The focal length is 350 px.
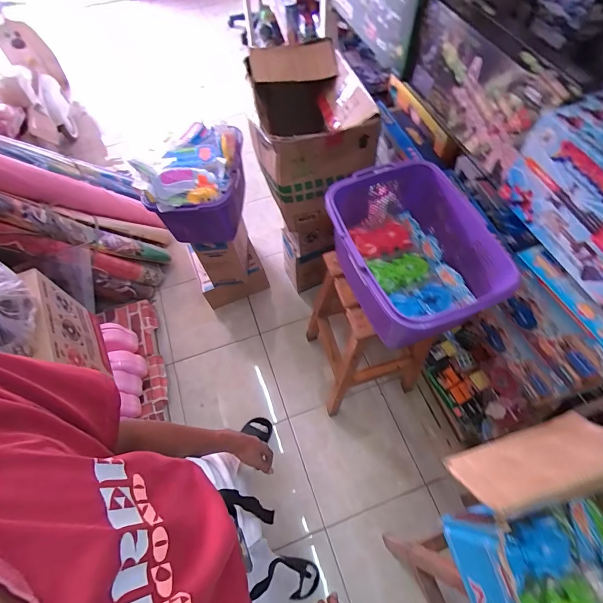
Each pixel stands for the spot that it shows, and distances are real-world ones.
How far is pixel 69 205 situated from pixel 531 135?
1.51 metres

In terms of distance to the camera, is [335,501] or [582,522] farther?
[335,501]

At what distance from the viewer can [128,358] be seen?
129.8 cm

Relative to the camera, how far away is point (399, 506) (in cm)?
123.8

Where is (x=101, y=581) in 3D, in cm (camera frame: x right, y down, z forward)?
(-11.7, 16.4, 20.6)

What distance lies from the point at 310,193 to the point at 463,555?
86.6cm

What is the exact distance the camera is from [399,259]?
0.86 metres

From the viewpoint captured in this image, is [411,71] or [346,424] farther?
[346,424]

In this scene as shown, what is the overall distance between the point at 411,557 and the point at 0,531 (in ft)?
3.53

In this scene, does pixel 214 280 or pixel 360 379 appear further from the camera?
pixel 214 280

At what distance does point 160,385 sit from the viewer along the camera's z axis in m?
1.40

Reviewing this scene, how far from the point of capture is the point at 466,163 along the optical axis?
0.97 m

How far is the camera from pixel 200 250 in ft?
4.26

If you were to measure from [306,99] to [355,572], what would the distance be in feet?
5.02

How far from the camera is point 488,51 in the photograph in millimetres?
716

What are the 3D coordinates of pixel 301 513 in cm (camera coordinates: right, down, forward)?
(0.1, 76.2, 126.5)

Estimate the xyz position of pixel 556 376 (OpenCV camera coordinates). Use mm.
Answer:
(541, 159, 745)

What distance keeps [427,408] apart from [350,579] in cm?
65.7

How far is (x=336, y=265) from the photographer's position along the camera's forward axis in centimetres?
97.9

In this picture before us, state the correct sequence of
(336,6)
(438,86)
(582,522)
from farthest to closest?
(336,6) → (438,86) → (582,522)

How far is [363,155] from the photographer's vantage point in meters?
0.94

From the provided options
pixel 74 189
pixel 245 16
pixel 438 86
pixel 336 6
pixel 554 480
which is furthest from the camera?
pixel 245 16

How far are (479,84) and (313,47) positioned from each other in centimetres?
49.9
